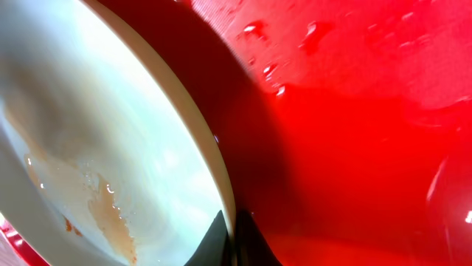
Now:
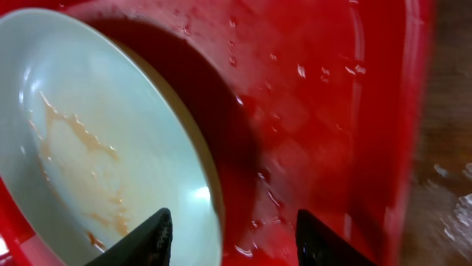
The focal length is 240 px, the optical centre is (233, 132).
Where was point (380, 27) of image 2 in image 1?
out of view
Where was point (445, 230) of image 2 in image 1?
out of view
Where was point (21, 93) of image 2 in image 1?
out of view
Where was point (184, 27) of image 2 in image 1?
out of view
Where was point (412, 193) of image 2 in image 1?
out of view
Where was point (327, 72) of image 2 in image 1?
moved
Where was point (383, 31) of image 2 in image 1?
out of view
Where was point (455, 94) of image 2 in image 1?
out of view
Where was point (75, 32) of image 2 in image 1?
out of view
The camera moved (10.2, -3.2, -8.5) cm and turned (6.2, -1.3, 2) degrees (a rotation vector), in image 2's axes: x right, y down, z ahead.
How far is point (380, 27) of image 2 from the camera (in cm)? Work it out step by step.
In image 1: out of view, so can't triangulate
Depth ≈ 7.2 cm
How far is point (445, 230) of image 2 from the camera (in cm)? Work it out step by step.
In image 1: out of view, so can't triangulate
Depth ≈ 8.5 cm
